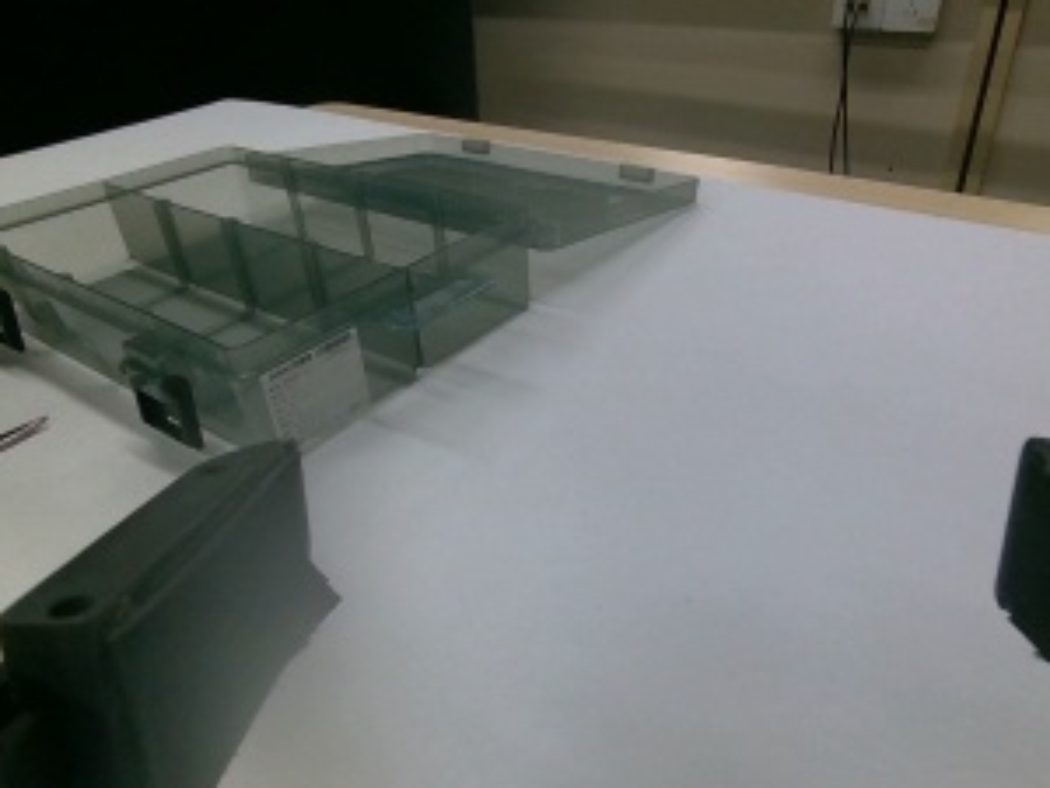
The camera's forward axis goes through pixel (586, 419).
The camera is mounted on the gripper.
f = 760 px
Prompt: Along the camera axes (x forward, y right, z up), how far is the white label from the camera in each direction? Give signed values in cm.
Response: (23.0, -8.1, 0.8)

